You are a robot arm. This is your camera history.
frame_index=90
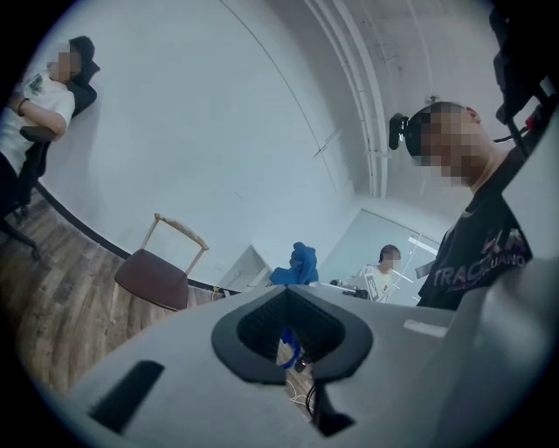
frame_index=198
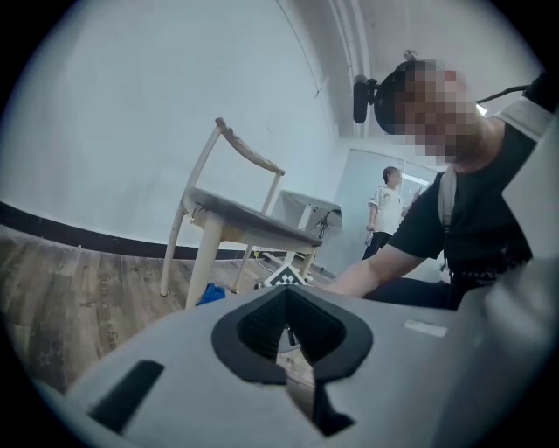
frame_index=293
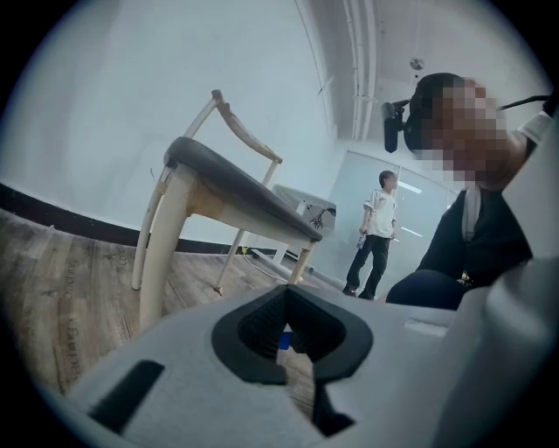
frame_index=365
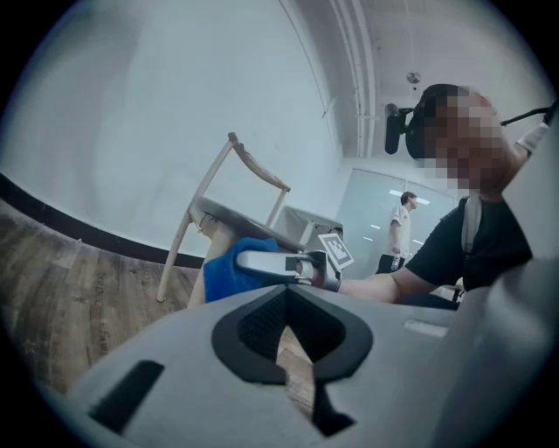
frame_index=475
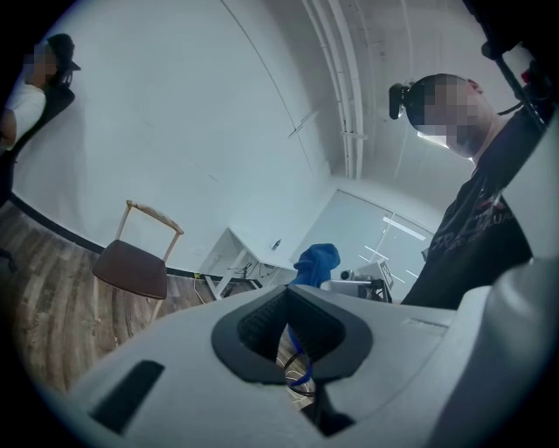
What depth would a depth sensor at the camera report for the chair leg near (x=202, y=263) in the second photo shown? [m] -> Close to 0.19 meters.
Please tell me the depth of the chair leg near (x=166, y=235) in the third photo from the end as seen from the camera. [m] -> Depth: 0.11 meters.
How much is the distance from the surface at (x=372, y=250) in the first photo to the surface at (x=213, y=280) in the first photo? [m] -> It comes to 2.25 meters.
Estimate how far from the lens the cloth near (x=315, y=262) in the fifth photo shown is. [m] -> Roughly 0.17 meters from the viewpoint.
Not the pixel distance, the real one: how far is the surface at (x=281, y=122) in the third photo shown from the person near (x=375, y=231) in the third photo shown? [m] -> That's roughly 1.57 meters.
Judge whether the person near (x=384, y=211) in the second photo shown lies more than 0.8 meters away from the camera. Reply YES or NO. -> YES
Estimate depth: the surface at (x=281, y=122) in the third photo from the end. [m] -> Roughly 0.95 meters from the viewpoint.
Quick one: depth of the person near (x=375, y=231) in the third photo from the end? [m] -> It's about 1.44 meters away.
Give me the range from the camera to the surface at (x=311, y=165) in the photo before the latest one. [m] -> Looks like 1.54 meters.
